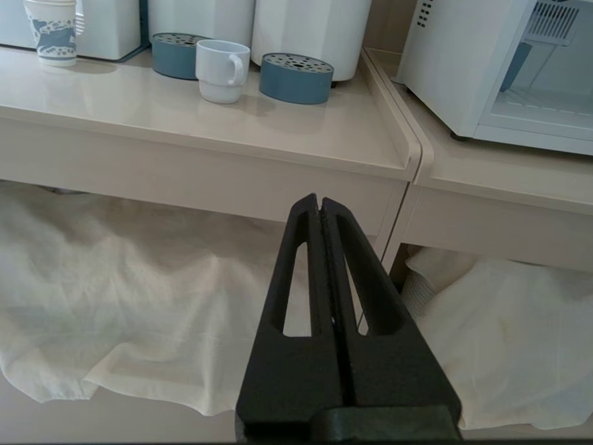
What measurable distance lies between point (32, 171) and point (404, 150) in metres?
0.471

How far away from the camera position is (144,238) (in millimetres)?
764

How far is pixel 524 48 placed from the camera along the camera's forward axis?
2.209 ft

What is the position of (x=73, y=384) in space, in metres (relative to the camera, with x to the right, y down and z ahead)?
(-0.408, 0.297, 0.756)

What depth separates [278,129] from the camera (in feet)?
1.823

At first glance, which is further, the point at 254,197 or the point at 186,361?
the point at 186,361

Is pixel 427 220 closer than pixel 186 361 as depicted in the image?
Yes

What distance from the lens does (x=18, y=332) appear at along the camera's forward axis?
75.5cm

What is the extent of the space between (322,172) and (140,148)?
22.3cm

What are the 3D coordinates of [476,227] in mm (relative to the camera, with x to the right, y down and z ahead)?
(234, 7, 555)

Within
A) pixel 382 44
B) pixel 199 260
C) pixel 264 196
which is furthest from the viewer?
pixel 382 44

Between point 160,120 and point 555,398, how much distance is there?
0.869m

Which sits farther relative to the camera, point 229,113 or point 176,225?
point 176,225

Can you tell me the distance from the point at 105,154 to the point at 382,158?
342 millimetres

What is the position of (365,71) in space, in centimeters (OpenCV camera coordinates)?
(14.2, -31.0, 87.7)

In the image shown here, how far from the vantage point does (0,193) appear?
2.629 ft

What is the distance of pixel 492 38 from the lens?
0.554m

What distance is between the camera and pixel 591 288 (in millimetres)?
756

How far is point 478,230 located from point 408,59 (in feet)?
1.410

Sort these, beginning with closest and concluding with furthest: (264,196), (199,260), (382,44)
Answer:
(264,196), (199,260), (382,44)

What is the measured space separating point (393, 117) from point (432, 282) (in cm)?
35.5

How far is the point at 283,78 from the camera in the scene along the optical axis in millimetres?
651

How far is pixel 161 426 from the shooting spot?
846 mm
